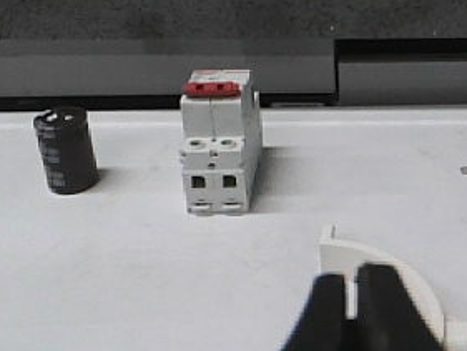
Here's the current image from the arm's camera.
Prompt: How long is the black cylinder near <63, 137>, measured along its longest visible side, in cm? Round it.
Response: 5 cm

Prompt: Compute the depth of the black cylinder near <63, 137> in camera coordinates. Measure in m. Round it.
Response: 0.48 m

